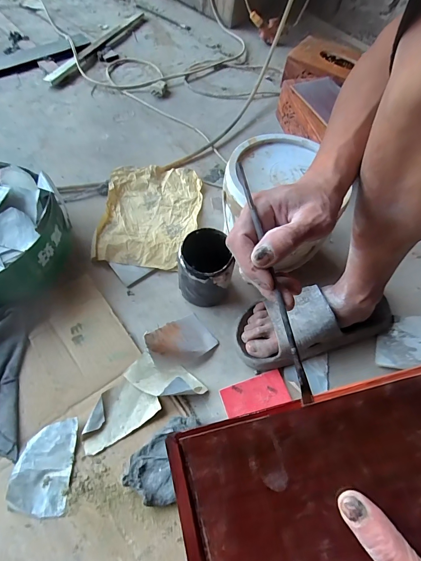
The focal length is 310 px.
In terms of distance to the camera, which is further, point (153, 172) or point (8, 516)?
point (153, 172)

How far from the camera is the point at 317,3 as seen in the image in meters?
0.96

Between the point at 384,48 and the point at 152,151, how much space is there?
1.725ft

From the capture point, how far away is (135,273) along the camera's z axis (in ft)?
1.84

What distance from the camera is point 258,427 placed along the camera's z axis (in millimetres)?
242

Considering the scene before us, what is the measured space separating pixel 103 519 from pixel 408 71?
53.6 centimetres

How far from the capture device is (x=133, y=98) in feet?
2.67

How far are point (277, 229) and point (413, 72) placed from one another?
136 mm

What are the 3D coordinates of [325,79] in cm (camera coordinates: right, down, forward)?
(28.1, -49.2, 74.0)

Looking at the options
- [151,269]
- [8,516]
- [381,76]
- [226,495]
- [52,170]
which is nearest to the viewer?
[226,495]

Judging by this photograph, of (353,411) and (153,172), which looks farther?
(153,172)

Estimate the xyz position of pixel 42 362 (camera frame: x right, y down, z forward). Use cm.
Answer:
(-25.8, 12.5, 47.3)

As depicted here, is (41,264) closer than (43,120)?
Yes

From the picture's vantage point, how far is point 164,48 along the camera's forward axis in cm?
96.2

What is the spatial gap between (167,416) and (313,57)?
3.028ft

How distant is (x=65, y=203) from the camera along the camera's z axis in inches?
24.93

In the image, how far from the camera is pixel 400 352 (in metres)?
0.50

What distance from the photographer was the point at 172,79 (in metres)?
0.84

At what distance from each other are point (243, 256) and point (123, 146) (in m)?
0.63

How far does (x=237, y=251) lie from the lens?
24.9 centimetres

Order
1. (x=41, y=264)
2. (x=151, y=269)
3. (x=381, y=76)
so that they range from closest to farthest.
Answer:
(x=381, y=76) → (x=41, y=264) → (x=151, y=269)

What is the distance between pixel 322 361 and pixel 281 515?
0.31 meters

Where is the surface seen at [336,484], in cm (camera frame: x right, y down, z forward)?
(9.0, 14.6, 23.0)
